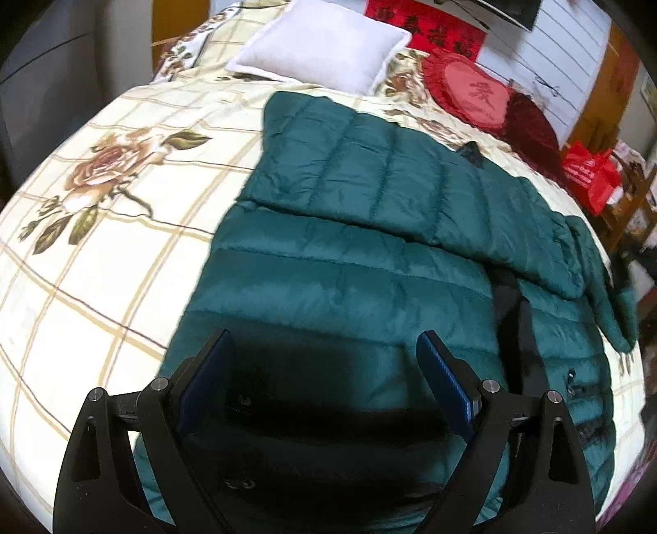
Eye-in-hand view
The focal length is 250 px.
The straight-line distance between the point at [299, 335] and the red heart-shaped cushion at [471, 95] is 1.025 meters.
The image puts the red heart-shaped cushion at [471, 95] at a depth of 0.657 meters.
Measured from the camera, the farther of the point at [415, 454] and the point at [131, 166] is the point at [131, 166].
